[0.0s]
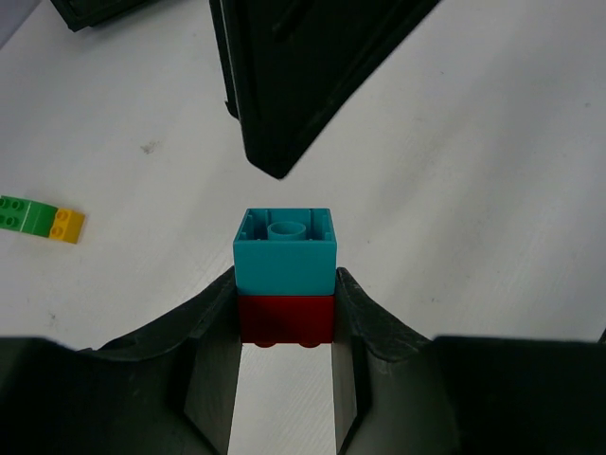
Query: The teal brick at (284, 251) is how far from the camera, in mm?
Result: roughly 112 millimeters
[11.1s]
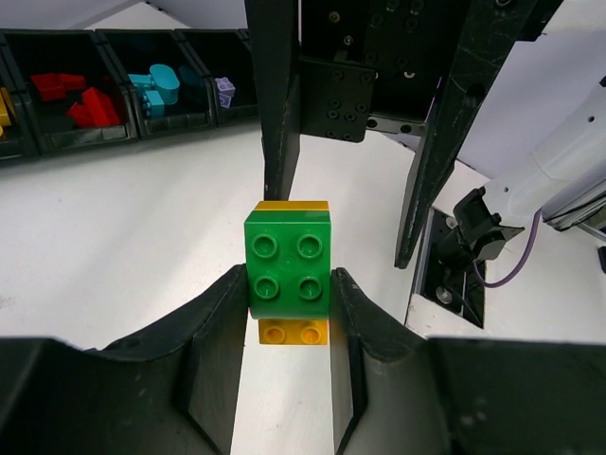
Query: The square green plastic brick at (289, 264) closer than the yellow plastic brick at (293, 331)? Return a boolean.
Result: true
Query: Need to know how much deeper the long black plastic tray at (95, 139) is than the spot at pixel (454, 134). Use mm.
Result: roughly 327 millimeters
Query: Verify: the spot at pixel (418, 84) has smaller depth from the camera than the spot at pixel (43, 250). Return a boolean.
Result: true
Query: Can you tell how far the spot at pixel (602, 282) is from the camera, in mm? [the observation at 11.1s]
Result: roughly 747 millimeters
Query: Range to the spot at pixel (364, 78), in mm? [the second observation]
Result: roughly 182 millimeters
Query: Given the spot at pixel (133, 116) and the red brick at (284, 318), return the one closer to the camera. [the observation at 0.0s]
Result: the red brick at (284, 318)
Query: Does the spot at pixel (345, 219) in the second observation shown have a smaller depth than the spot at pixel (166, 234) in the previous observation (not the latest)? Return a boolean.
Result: false
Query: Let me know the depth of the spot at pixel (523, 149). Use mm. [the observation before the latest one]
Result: roughly 329 millimeters
